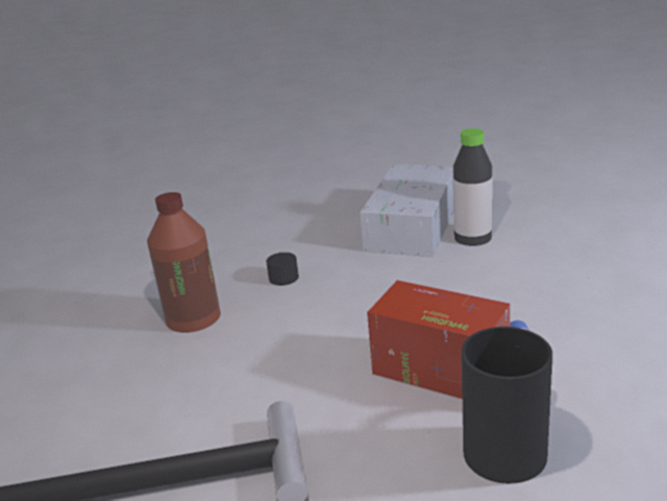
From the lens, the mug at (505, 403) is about 0.625 meters away.
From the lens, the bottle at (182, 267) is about 0.880 meters away.
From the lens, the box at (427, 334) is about 0.753 meters away.
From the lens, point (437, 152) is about 1.355 meters away.
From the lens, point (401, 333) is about 0.769 meters away.
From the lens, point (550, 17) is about 2.181 meters away.
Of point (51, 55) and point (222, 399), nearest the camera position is point (222, 399).
